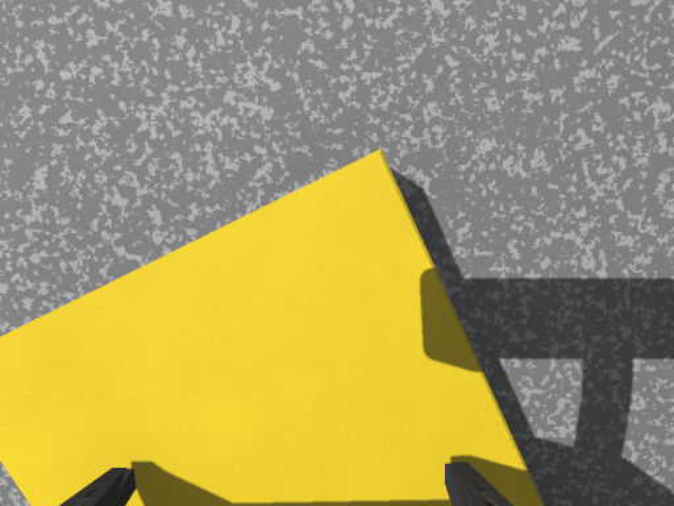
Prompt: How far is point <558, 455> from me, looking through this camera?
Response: Roughly 16.3 centimeters

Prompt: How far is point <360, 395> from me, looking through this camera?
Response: Roughly 11.9 centimeters

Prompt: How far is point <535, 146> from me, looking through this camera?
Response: Roughly 14.4 centimeters

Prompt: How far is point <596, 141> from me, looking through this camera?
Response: Roughly 14.3 centimeters

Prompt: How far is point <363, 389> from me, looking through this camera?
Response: Roughly 11.9 centimeters

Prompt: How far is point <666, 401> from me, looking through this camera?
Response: Roughly 15.9 centimeters

